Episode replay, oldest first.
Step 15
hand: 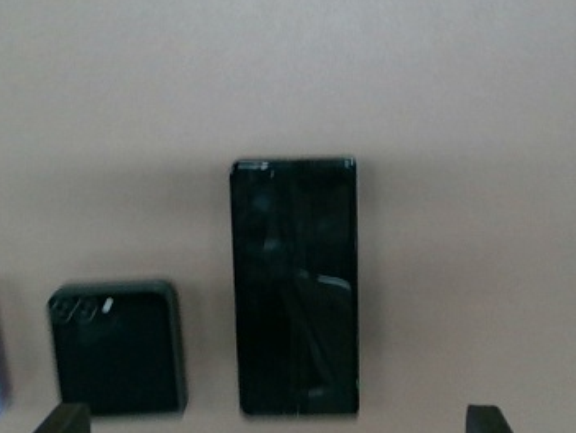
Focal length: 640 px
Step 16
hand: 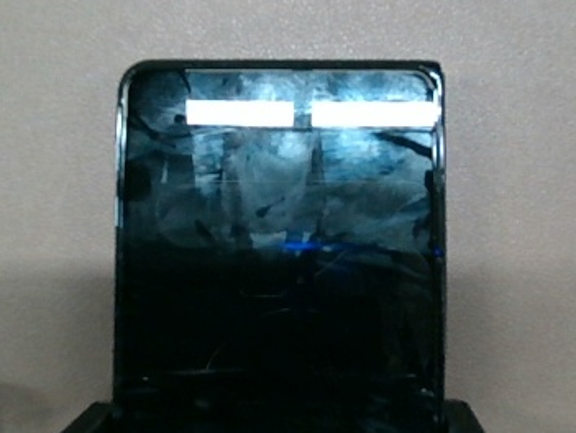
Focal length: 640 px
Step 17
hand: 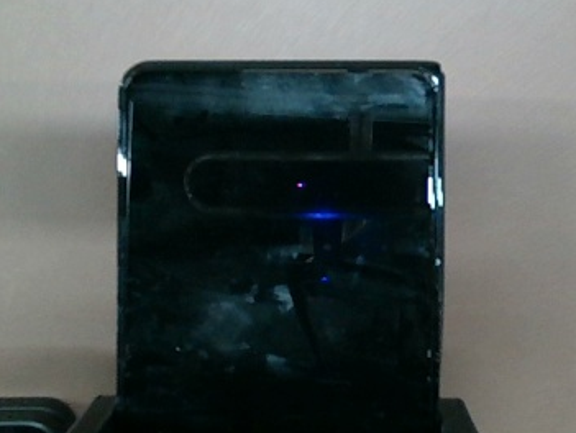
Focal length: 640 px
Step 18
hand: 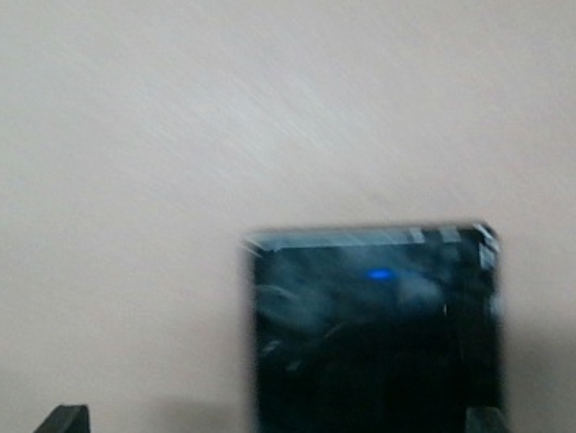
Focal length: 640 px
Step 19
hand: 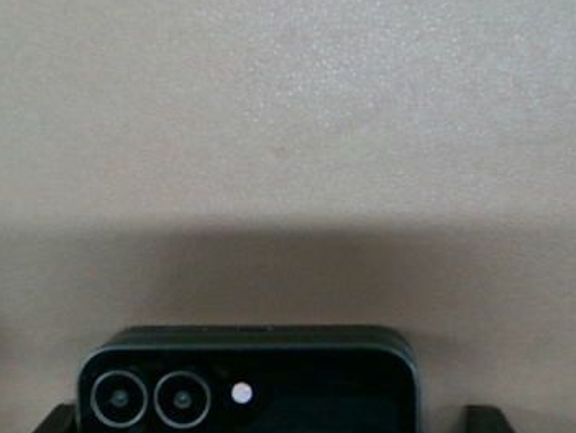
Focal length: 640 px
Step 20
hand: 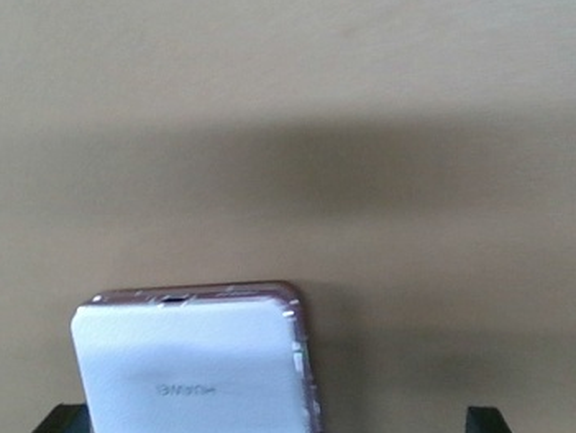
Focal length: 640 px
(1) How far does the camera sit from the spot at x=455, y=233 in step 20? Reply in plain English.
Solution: About 19.0cm from the camera.
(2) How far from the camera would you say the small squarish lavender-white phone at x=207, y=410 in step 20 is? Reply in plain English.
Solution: Roughly 20.4cm from the viewpoint.
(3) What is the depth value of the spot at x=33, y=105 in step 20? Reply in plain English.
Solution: I'd say 20.4cm.
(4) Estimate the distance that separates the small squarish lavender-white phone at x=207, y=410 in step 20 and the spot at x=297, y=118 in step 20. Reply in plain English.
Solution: Somewhere around 9.5cm.
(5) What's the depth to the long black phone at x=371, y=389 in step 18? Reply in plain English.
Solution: The long black phone at x=371, y=389 in step 18 sits about 18.8cm away.
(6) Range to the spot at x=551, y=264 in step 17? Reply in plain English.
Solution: 20.0cm from the camera.
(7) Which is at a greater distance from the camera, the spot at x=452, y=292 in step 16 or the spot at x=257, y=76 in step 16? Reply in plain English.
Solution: I'd go with the spot at x=452, y=292 in step 16.
